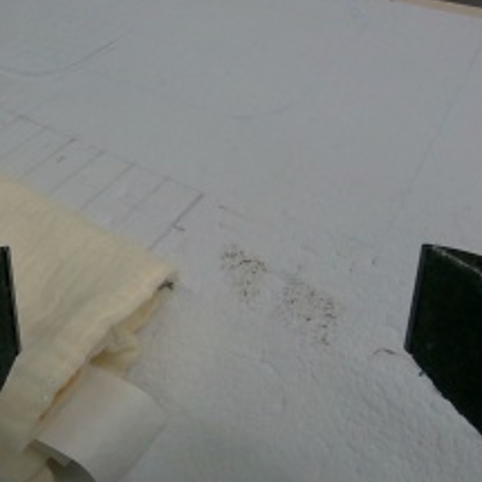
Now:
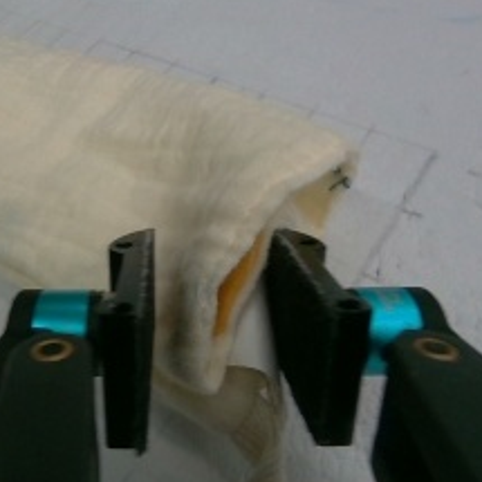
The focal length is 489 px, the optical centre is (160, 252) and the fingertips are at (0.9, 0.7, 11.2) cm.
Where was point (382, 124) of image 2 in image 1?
[175, 175]
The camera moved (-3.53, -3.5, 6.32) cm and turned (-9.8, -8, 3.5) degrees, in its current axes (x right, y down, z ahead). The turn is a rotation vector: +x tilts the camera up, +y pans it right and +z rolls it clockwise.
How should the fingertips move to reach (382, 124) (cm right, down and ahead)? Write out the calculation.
In image 1: (175, 175)
Lens distortion: small
Corrected for the turn = (175, 175) rotated by (9.8, 8, -3.5) degrees = (239, 81)
Disparity in x = 239 − 382 = -143 px
Pixels from centre = 239 − 160 = 79 px
Depth = (focal length × move right − pixels from centre × move ahead) ÷ disparity = (489 × (-3.53) − 79 × 6.32) ÷ (-143) = (-1726.17 − 499.28) ÷ (-143) = -2225.45 ÷ (-143) = 15.6 cm
Right of the camera = (x − centre x) × depth ÷ focal length = (382 − 160) × 15.6 ÷ 489 = 7.1 cm
Down from the camera = (y − centre y) × depth ÷ focal length = (124 − 252) × 15.6 ÷ 489 = -4.1 cm
From the fingertips = (right, down, depth) − fingertips = (7.1, -4.1, 15.6) − (0.9, 0.7, 11.2) = (6.2, -4.8, 4.4) cm
Is that point where the fingertips would close? no
